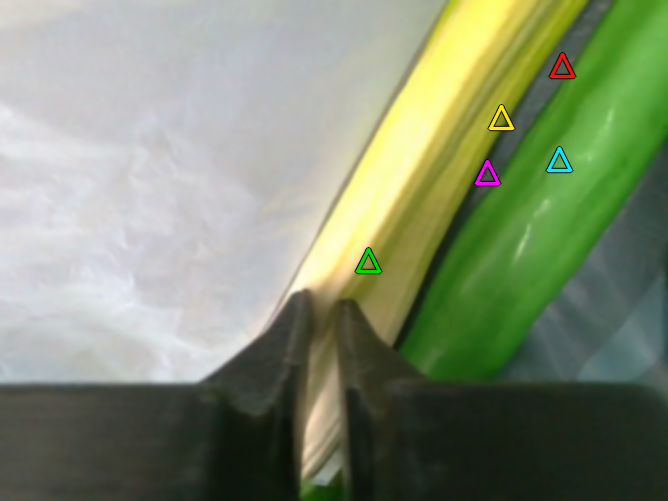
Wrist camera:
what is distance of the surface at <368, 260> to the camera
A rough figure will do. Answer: 14 cm
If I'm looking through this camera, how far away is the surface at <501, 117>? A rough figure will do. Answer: 15 cm
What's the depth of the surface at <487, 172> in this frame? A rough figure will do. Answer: 16 cm
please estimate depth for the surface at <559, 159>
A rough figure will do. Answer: 13 cm
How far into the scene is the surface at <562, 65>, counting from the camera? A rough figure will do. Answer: 15 cm
